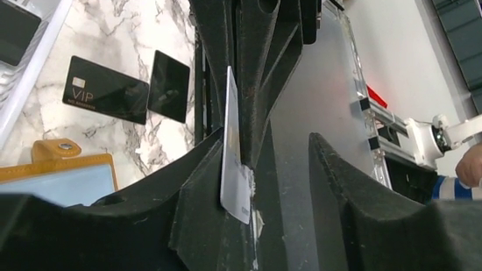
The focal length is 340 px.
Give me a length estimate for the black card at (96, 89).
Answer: 8.3 cm
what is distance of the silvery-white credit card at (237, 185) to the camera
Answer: 15.3 cm
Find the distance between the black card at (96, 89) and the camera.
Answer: 34.4 cm
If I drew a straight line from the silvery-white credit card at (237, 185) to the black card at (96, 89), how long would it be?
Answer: 25.9 cm
